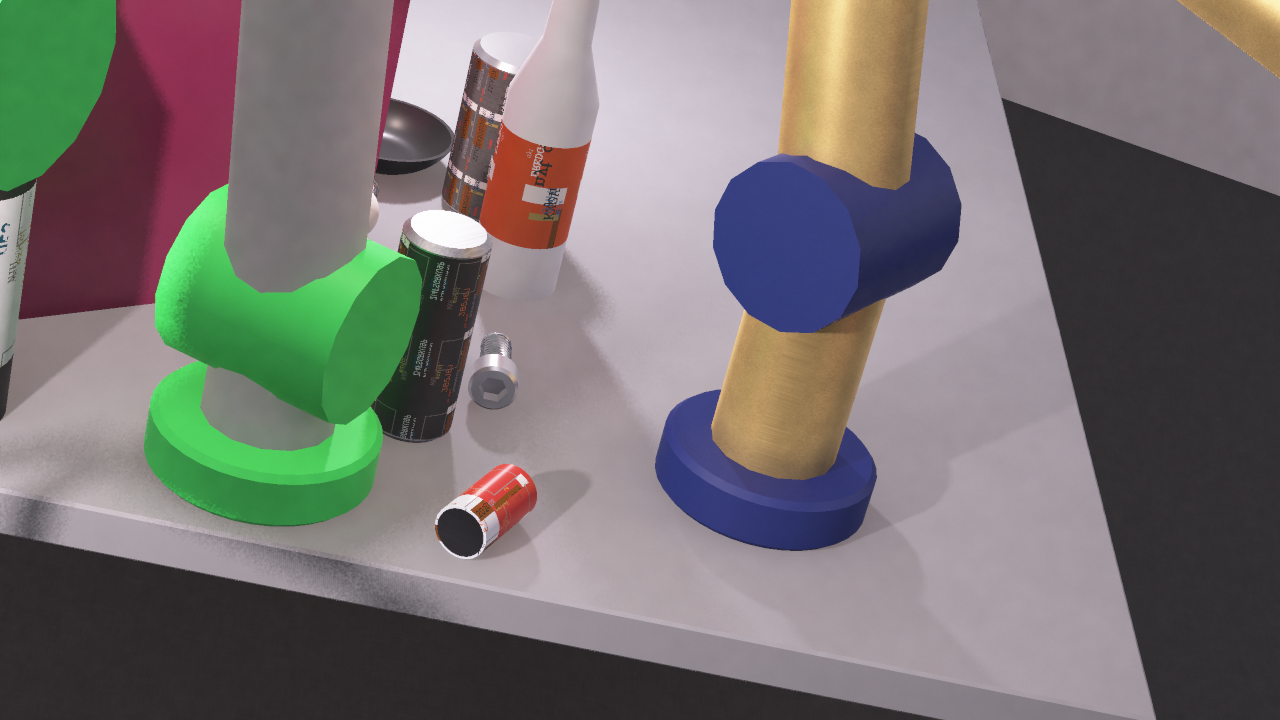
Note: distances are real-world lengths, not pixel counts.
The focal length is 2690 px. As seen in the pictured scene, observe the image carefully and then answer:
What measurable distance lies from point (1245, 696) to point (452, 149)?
1720mm

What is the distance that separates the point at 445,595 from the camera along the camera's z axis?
1.50 meters

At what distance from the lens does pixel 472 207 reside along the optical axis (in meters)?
1.86

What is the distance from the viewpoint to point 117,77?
1.57 metres

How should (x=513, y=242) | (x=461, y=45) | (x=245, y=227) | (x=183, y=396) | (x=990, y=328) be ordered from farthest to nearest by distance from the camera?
(x=461, y=45) > (x=990, y=328) > (x=513, y=242) > (x=183, y=396) > (x=245, y=227)

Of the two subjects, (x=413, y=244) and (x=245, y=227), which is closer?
(x=245, y=227)

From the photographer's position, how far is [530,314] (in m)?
1.78

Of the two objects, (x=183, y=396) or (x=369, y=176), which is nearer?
(x=369, y=176)

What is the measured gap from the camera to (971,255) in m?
2.01

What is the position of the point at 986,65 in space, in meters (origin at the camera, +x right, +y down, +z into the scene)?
(0.303, -0.258, 2.356)

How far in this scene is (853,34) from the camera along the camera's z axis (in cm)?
147.8

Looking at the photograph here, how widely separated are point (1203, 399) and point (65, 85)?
300.7 centimetres

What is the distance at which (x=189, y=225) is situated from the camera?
146.8 cm

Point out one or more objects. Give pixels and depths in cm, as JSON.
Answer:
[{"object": "bolt", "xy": [494, 373], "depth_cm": 164.7}]

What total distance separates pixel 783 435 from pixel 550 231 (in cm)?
26.6

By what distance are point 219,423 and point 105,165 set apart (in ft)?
0.65

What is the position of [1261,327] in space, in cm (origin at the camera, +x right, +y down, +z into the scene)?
(96.2, -5.0, 416.6)

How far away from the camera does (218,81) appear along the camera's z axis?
1.62 metres
